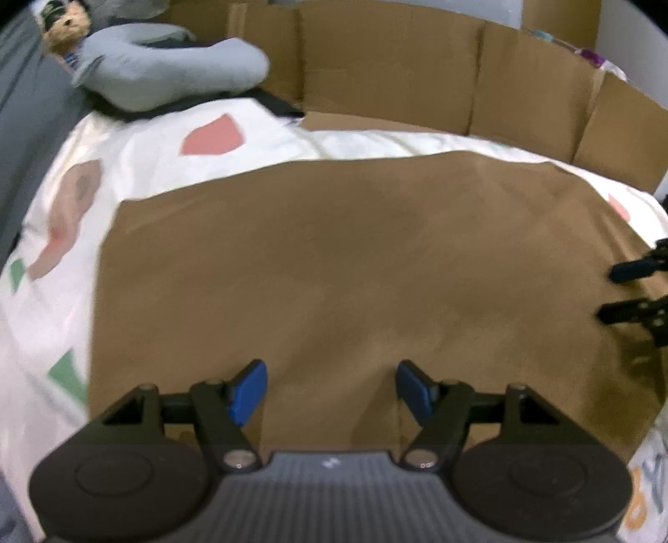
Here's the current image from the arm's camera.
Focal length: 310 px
depth order the spot at [127, 370] vs the spot at [450, 168] - farther = spot at [450, 168]
camera proximity the spot at [106, 354] vs the spot at [573, 253] = spot at [106, 354]
camera proximity the spot at [159, 333] vs the spot at [357, 50] = spot at [159, 333]
the spot at [373, 142] depth (millimeters) = 352
Euclidean distance the spot at [159, 333] to the spot at [373, 142] (millimeters) = 324
measured distance the spot at [357, 50] to the spot at [127, 370] (millimeters) = 545
